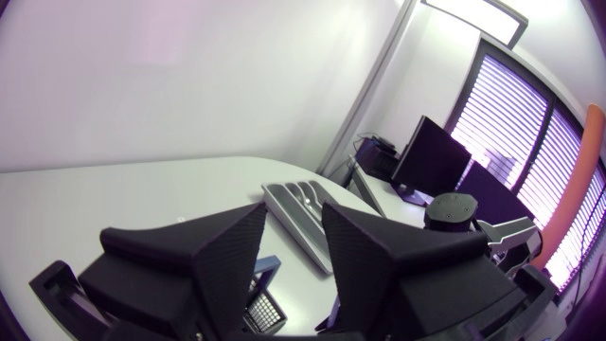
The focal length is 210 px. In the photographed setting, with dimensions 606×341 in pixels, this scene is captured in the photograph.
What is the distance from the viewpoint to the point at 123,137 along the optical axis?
49.6cm

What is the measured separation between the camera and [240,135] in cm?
87.2

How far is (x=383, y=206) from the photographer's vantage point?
3.527 ft

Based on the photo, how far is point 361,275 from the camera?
59mm

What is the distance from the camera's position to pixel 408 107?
1976 millimetres

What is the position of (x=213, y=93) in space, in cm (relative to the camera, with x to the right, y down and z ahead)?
(-27.1, -20.7, 66.6)

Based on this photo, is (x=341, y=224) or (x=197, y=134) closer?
(x=341, y=224)

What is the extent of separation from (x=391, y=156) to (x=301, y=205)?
0.966 m

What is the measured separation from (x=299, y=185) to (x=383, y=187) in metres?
0.800

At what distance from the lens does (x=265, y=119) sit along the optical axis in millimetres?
925

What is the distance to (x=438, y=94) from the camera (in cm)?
177.5

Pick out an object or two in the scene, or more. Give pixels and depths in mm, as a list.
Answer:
- organizer [302, 210]: 675 mm

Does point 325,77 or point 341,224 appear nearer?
point 341,224

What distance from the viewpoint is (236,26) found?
1.886 feet

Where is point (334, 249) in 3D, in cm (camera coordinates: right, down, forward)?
(1.7, 4.1, 8.5)

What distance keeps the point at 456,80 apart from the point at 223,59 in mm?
2195

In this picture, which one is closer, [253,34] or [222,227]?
[222,227]

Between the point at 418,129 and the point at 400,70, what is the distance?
103.7 centimetres
